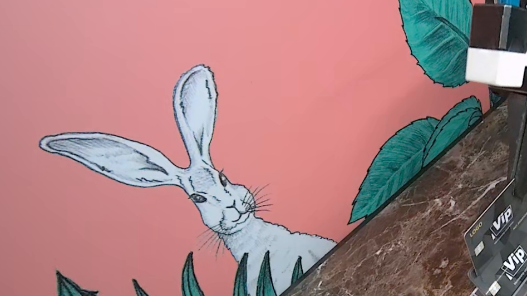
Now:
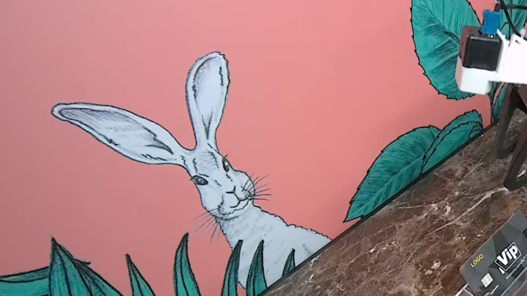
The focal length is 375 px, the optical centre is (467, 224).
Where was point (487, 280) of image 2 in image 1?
[495, 288]
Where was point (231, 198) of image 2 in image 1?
[231, 213]
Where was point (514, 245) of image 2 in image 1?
[520, 248]
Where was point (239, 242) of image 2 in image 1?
[244, 255]
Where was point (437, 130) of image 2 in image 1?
[436, 121]
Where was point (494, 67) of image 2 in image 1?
moved
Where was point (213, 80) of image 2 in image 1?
[200, 95]
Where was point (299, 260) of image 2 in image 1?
[306, 267]
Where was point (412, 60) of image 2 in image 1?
[404, 50]
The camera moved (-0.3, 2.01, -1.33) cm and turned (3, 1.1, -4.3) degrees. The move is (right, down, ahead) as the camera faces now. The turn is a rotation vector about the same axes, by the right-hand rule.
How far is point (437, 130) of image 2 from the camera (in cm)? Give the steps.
Match in image 1: (436, 121)
Lens distortion: small, but non-square pixels can throw off triangulation
Depth ~ 71.1 cm
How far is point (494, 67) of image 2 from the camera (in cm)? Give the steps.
Match in image 1: it moved, so can't triangulate
Depth ~ 32.5 cm
